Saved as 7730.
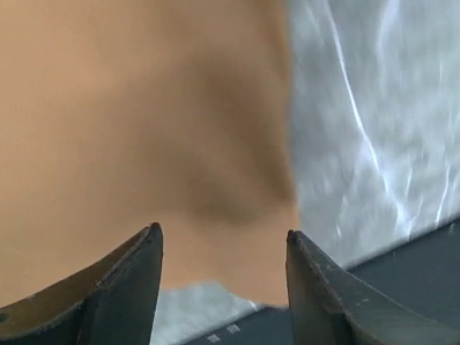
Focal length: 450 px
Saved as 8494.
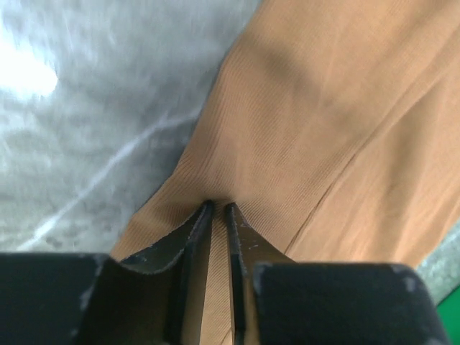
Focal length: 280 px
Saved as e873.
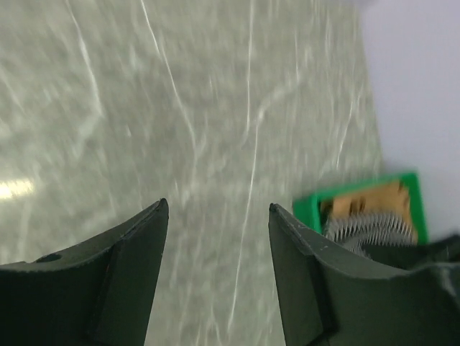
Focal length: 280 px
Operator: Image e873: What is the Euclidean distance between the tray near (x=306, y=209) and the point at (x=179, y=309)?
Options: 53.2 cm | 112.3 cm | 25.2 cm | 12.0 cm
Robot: 25.2 cm
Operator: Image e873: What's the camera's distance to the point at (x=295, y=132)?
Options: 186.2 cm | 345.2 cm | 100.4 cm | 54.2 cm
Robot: 54.2 cm
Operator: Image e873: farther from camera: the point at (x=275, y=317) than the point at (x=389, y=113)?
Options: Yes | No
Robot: No
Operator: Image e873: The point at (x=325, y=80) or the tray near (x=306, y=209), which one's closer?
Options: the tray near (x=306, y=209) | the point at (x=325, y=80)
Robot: the tray near (x=306, y=209)
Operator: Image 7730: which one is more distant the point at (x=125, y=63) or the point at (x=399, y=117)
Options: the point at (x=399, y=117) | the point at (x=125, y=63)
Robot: the point at (x=399, y=117)
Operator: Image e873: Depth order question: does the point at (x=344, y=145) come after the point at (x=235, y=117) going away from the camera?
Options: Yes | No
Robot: Yes
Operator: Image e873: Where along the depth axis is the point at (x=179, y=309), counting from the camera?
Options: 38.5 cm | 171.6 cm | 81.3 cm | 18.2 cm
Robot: 38.5 cm
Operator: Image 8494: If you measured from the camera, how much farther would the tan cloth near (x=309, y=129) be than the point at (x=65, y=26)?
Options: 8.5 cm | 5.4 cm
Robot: 5.4 cm
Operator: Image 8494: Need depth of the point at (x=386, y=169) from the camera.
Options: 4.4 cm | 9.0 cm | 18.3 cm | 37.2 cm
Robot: 18.3 cm
